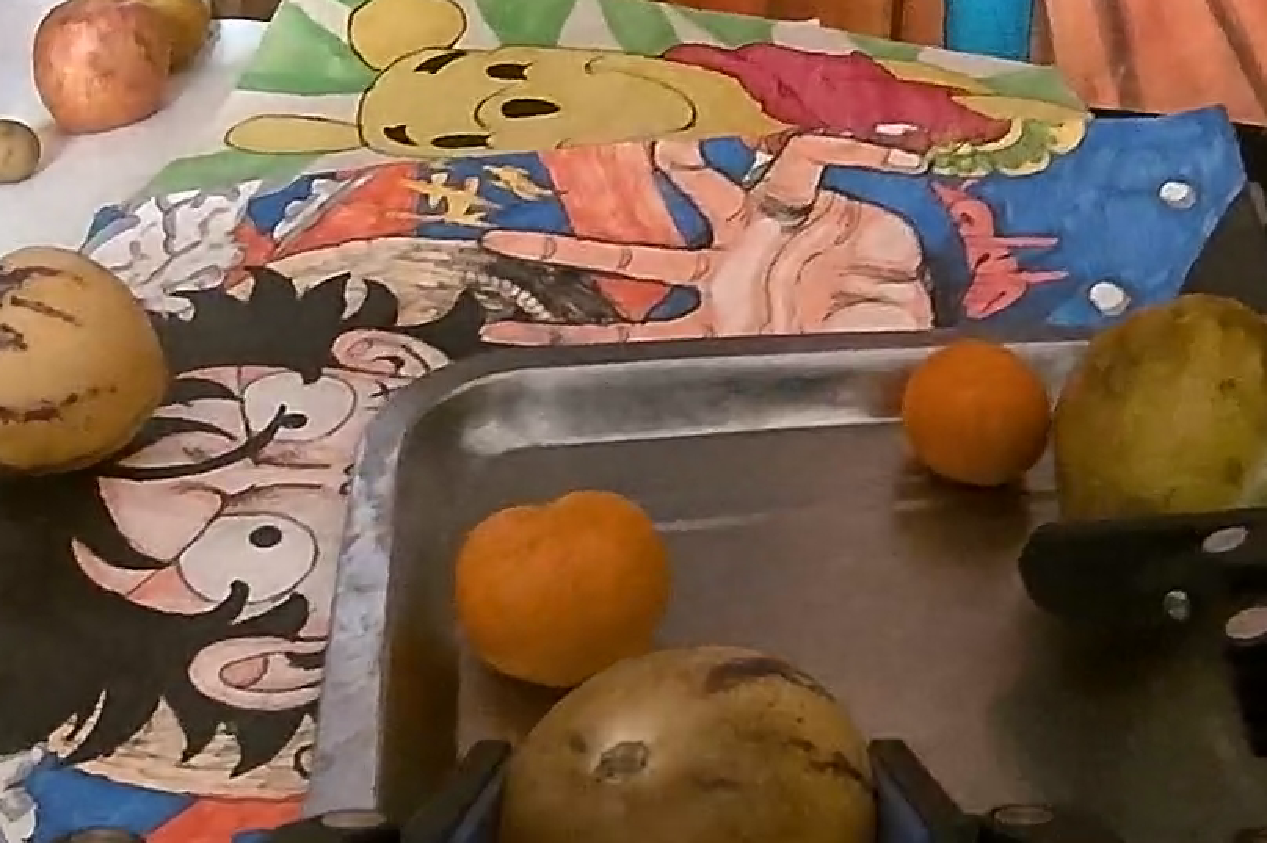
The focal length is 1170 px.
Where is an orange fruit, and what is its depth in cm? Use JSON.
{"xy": [560, 589], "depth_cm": 18.8}
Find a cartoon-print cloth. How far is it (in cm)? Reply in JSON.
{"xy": [19, 668], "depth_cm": 19.3}
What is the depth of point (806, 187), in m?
0.33
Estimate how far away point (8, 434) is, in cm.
21.8
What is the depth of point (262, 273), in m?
0.33
